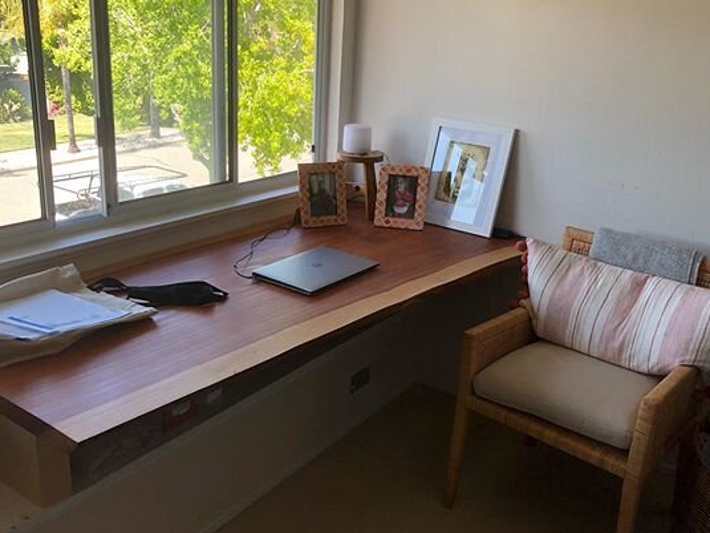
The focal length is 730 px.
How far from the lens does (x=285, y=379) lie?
2.21 metres

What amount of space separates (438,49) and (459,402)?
1.27 m

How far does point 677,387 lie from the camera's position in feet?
6.11

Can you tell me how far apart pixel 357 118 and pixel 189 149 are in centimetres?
79

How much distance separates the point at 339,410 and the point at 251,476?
438mm

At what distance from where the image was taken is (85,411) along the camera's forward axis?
1382 mm

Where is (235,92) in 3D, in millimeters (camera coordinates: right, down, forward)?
(-403, -586, 2451)

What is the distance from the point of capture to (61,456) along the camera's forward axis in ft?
4.86

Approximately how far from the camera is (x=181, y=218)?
7.40 feet

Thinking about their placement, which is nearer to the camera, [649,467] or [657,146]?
[649,467]

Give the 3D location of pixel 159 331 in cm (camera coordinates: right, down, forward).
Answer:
(-47, 16, 173)

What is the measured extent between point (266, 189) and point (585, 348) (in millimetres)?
1250

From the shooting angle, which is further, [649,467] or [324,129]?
[324,129]

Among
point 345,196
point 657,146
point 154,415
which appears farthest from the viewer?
point 345,196

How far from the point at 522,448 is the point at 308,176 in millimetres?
1203

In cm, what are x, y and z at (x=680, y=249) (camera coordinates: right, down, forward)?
(95, -5, 217)

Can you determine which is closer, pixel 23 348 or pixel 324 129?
pixel 23 348

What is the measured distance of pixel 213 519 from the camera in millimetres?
2104

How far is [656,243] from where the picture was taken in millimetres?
2206

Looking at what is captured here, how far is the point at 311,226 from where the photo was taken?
2559mm

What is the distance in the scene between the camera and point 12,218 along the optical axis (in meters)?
1.91

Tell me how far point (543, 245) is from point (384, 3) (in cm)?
112

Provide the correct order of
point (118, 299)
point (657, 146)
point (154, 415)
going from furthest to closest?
point (657, 146) → point (118, 299) → point (154, 415)
